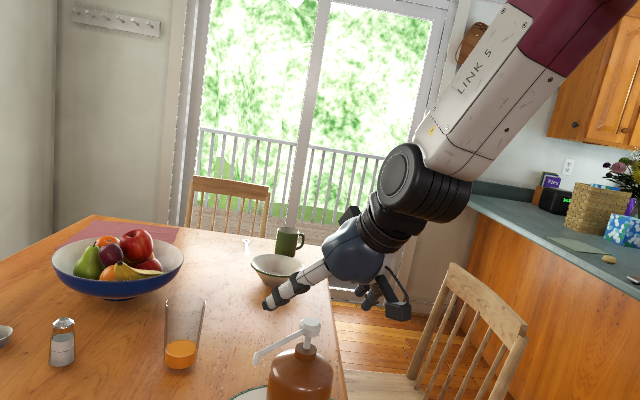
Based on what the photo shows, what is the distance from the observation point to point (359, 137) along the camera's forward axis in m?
5.904

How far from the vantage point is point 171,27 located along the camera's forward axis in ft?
7.634

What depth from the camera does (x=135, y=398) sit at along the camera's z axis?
2.160 ft

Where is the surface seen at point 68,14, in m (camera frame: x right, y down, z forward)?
(-1.470, -1.084, 2.299)

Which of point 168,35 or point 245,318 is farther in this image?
point 168,35

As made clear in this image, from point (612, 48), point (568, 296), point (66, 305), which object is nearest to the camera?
point (66, 305)

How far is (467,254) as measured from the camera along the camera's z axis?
9.068 ft

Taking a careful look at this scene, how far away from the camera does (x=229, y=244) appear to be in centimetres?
142.8

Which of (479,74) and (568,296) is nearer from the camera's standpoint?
(479,74)

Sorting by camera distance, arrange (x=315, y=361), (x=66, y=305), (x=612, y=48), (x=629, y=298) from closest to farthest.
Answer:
(x=315, y=361) < (x=66, y=305) < (x=629, y=298) < (x=612, y=48)

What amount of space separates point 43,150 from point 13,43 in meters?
0.626

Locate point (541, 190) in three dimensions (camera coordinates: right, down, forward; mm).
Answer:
(1436, -62, 2550)

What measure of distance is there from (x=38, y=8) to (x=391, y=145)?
4.623m

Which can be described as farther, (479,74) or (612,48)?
(612,48)

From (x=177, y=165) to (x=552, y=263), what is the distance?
2203mm

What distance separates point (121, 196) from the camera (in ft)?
8.363

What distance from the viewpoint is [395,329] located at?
2550mm

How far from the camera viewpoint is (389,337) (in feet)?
8.009

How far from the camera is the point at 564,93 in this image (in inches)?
97.84

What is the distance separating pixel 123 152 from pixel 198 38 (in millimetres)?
855

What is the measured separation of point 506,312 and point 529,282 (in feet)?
4.230

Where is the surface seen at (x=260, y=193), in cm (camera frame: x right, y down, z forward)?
(-29.5, -3.2, 194.8)

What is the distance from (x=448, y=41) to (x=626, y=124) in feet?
3.713
